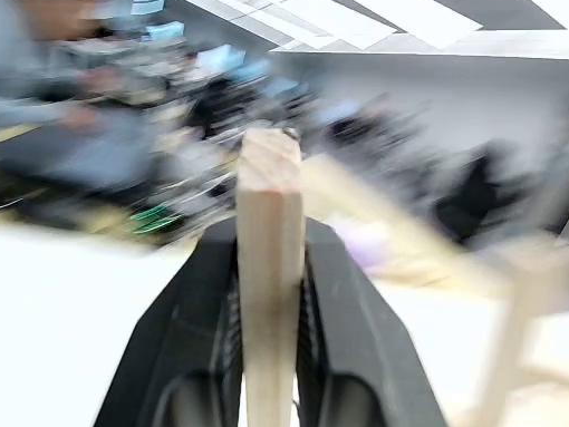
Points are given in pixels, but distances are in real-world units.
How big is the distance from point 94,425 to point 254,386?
0.141 feet

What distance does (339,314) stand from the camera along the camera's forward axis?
0.198ft

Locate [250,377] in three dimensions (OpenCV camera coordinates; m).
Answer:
(-0.008, 0.040, 0.081)

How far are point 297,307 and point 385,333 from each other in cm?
1.9

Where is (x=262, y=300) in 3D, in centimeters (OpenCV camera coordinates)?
(-0.5, 1.8, 7.0)

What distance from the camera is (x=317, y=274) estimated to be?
2.72 inches

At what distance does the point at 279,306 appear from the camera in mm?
71

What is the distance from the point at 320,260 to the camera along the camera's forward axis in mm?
73

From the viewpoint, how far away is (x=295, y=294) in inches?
2.77

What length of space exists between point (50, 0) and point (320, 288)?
1.357 metres

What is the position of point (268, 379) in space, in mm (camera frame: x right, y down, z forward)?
(-4, 41, 82)

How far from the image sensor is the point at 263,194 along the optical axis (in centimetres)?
6.2

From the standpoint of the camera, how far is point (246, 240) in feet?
0.214

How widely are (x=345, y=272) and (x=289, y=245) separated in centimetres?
1.4

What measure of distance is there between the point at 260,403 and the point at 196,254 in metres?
0.044

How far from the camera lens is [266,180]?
0.065 m

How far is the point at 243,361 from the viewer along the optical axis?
0.249 feet

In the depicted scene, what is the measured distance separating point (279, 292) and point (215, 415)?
2.5 centimetres
